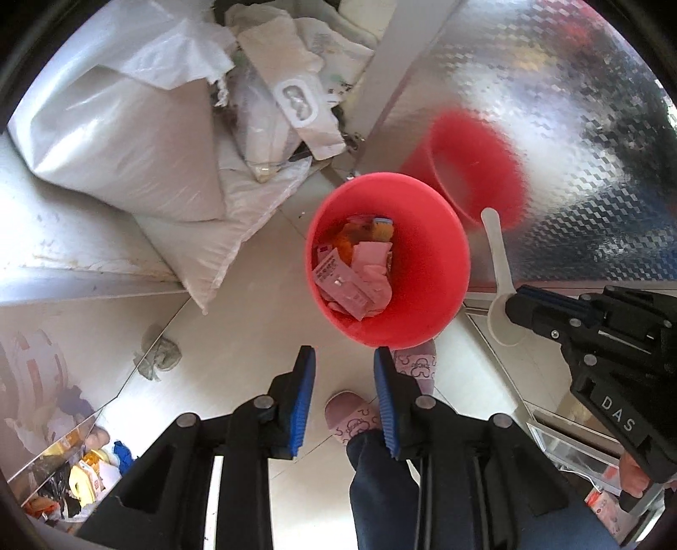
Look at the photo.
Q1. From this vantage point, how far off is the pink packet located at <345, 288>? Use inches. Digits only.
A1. 17.7

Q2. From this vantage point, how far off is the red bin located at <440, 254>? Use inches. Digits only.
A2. 15.0

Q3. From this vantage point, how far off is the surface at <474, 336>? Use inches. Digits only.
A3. 23.4

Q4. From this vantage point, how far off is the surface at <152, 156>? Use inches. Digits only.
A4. 6.6

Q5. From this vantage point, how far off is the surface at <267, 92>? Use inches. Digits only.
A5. 9.6

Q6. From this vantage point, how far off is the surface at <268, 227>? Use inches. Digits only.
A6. 20.8

